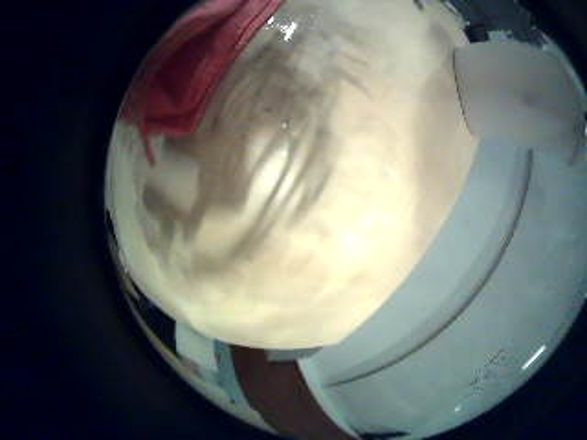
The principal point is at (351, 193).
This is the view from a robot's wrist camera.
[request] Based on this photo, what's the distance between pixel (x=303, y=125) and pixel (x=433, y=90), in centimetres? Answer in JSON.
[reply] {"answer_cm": 14.5}
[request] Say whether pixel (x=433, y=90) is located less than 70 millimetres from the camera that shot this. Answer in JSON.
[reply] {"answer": false}
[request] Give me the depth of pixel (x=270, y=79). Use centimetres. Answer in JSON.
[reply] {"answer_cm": 5.8}
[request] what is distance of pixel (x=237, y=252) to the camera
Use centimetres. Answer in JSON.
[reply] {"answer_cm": 8.0}
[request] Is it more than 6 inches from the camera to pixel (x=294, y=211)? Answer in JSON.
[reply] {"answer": false}
